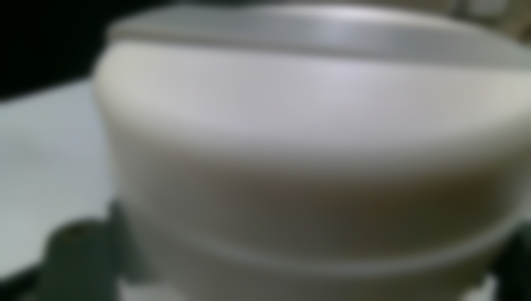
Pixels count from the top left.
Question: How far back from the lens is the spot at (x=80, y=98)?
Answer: roughly 13.4 inches

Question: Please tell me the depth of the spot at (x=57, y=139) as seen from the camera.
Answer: roughly 10.4 inches

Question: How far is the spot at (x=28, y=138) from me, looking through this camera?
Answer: roughly 10.5 inches

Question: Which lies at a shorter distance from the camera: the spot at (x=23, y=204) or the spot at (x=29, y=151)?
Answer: the spot at (x=23, y=204)

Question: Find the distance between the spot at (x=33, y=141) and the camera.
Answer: roughly 10.4 inches

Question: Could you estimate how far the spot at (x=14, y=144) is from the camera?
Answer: roughly 10.2 inches

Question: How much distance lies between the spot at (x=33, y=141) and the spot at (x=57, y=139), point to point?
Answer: roughly 0.9 inches

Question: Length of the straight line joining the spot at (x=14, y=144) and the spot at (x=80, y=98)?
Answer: roughly 4.0 inches

